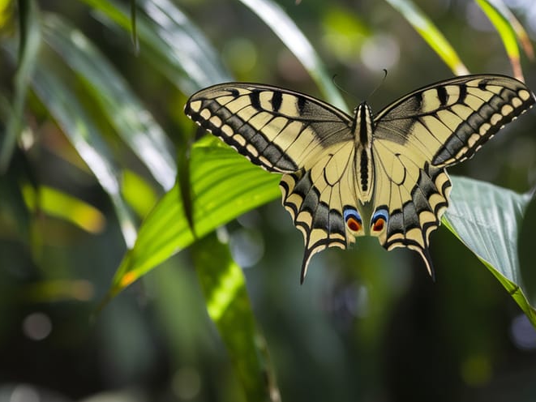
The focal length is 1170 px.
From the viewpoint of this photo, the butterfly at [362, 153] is ten inches away.
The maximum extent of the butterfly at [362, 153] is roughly three inches.
